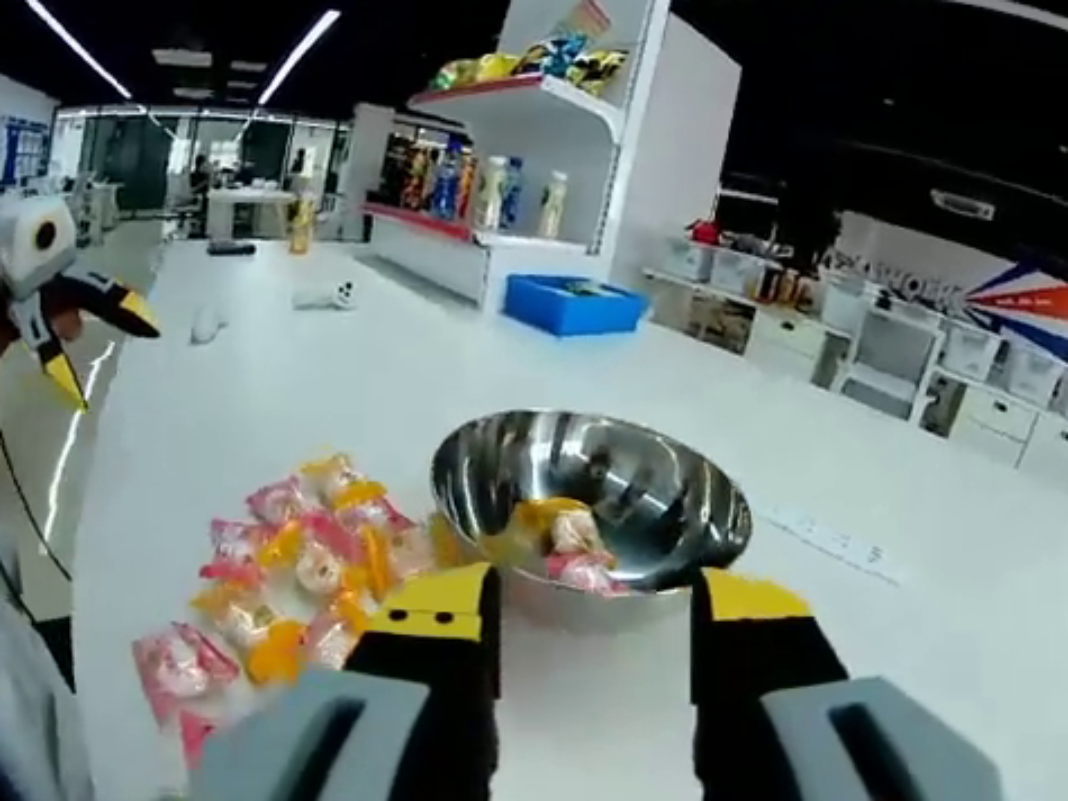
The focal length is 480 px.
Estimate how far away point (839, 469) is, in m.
0.579
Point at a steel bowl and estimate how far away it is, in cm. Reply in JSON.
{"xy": [671, 516], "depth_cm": 30.7}
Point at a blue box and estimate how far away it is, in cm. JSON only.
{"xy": [542, 302], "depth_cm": 95.8}
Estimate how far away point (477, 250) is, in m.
0.999
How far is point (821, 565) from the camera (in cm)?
36.7
